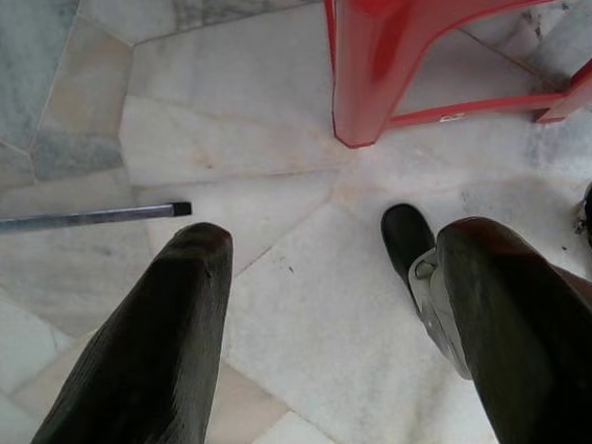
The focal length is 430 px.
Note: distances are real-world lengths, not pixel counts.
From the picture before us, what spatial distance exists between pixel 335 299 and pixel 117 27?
22.24 inches

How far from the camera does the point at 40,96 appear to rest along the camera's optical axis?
72.9 cm

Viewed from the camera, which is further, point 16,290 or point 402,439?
point 16,290

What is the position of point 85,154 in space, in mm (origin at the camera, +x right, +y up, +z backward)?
(-353, 113, -721)

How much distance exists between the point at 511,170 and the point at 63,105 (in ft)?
2.393

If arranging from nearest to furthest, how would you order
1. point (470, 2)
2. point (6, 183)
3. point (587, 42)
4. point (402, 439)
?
point (470, 2) < point (587, 42) < point (402, 439) < point (6, 183)

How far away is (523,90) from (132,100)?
605 millimetres

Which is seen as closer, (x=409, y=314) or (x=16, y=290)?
(x=409, y=314)

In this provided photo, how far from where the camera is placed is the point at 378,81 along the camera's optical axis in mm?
339

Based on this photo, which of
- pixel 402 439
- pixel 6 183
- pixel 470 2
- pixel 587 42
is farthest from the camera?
pixel 6 183

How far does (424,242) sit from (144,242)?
0.449 meters

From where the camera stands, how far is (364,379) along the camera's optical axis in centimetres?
67.2

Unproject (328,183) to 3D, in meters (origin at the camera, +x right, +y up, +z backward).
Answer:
(0.051, 0.058, -0.655)

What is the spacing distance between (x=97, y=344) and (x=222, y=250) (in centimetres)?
3.4

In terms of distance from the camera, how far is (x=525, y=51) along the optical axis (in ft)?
1.965

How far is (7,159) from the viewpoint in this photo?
751mm

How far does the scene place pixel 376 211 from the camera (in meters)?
0.648

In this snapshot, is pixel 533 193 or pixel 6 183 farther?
pixel 6 183

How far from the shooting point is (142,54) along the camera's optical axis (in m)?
0.689

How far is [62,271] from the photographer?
74.8 centimetres

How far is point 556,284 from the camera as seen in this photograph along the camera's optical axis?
0.068 m

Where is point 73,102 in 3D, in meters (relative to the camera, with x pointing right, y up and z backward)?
(-0.374, 0.201, -0.718)

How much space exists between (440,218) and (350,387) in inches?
11.83
